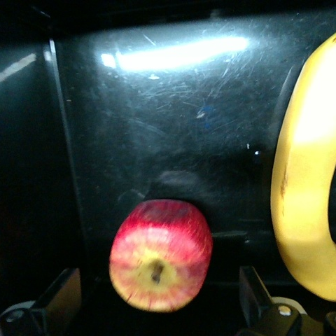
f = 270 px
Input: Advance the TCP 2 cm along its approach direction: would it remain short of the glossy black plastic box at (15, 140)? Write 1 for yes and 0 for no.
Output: 0
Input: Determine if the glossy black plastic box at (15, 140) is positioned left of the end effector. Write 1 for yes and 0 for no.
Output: 1
